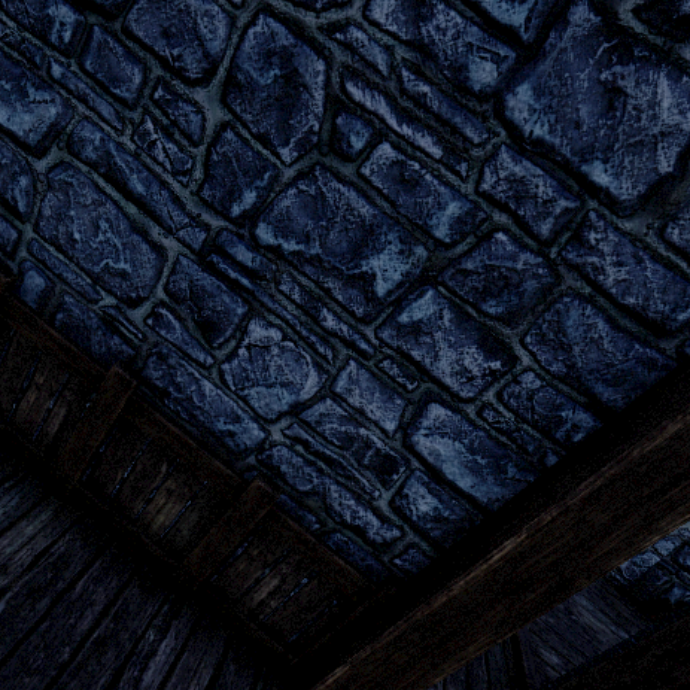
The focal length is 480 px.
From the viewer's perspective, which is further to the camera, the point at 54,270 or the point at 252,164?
the point at 54,270

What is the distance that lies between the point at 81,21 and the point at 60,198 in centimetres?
83

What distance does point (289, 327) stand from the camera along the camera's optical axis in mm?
2365

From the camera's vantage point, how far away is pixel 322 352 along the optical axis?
238 cm

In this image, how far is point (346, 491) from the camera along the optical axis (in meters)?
2.61

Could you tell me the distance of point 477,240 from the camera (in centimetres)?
210

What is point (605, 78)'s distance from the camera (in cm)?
185

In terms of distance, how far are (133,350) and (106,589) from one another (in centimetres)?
146

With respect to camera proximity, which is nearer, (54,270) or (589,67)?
(589,67)

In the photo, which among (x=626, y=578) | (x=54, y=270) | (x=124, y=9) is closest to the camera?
(x=124, y=9)

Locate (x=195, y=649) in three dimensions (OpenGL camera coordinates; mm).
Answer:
(-916, -1843, -2843)

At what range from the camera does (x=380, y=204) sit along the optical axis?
211cm

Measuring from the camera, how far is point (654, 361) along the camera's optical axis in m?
2.14

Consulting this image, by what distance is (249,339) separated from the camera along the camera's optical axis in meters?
2.42

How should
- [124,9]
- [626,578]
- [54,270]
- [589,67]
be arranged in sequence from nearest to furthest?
[589,67] → [124,9] → [54,270] → [626,578]

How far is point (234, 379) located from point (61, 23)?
6.17ft

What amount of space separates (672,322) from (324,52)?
1.80 m

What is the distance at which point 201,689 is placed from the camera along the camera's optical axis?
2703 millimetres

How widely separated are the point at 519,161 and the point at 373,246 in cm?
67

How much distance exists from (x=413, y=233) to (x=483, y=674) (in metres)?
4.12

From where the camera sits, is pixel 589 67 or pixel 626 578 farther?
pixel 626 578

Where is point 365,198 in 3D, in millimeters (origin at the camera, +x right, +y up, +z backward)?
(81, 647, -2114)

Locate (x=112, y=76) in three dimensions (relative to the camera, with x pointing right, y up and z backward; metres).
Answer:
(-1.09, 1.26, -2.11)
